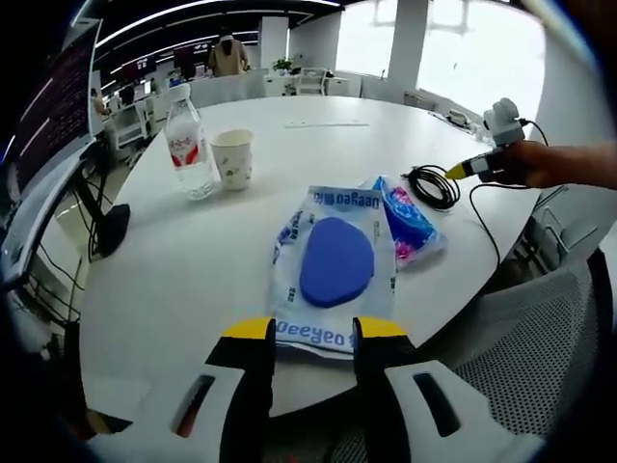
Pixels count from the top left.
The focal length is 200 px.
Under 370mm from the camera, the spot at column 238, row 74?

no

Between the blue-pad packet at pixel column 334, row 262 and the spot at column 320, row 309, which is further from where the shot was taken?

the blue-pad packet at pixel column 334, row 262

Tell me the distance from the viewpoint to the spot at column 293, row 208. Roughly is fine.

~274mm

distance camera the spot at column 375, row 211
Roughly is fine.

~254mm

How far from the camera would you say the spot at column 468, row 239 is? Roughly is fine.

~260mm

What depth would a depth sensor at the camera report for the spot at column 310, row 267? Roughly is fine.

~199mm

What's the depth of the spot at column 246, row 339 in this frame? Roughly is fine.

~82mm

